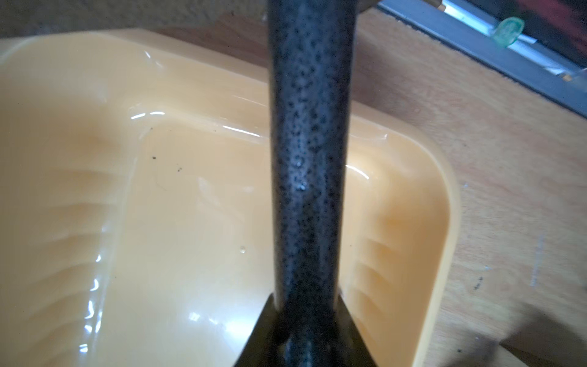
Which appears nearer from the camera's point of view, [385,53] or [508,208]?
[385,53]

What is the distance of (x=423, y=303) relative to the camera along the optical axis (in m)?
0.128

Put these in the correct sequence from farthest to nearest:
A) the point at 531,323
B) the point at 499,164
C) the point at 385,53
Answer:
1. the point at 531,323
2. the point at 499,164
3. the point at 385,53

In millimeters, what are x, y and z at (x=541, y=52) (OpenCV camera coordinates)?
(236, -122, 201)

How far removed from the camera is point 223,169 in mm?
160

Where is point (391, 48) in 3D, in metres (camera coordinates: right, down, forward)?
(0.079, -0.111, 0.178)

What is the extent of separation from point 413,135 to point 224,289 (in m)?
0.174

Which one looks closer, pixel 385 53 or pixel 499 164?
pixel 385 53

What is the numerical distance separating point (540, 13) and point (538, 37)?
3.0 cm

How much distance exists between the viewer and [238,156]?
16.1 cm

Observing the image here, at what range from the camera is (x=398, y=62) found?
180 millimetres

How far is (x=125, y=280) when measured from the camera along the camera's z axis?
15.9cm

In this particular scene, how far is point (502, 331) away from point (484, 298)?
0.150ft

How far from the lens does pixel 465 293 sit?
0.208 meters

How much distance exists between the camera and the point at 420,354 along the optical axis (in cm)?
12.6

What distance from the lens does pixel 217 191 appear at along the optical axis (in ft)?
0.529

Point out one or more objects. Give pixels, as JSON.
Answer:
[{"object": "dark speckled shaft", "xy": [308, 143]}]
